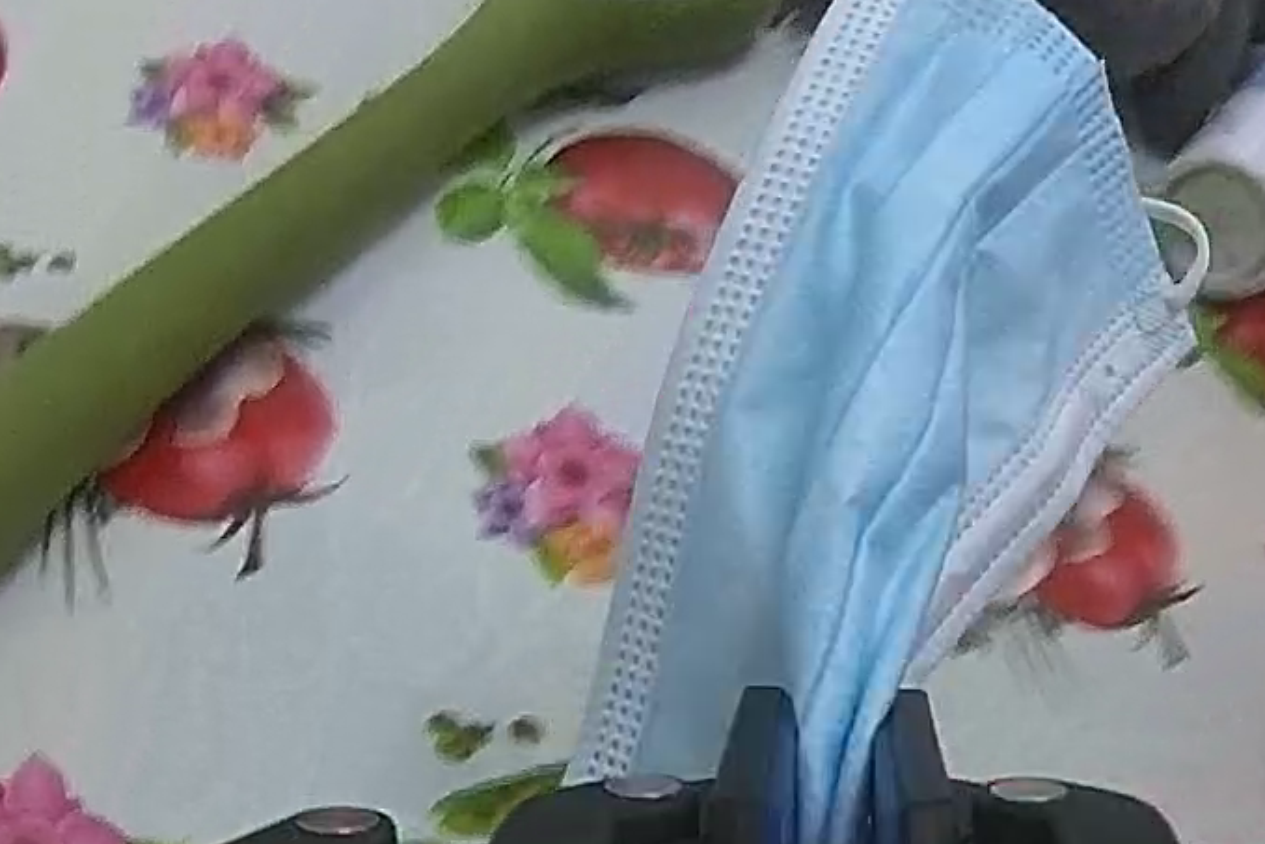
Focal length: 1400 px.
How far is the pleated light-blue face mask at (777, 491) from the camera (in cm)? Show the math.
True span ~ 5.3 cm
Edges: (646, 441), (1008, 581)
Span in the image = sqrt((1008 - 646)**2 + (581 - 441)**2) = 388 px
Distance from the camera = focal length * true span / span in the image = 1400 * 5.3 / 388 = 19.1 cm
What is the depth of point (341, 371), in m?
0.356
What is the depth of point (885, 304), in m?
0.179
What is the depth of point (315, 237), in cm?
35.9
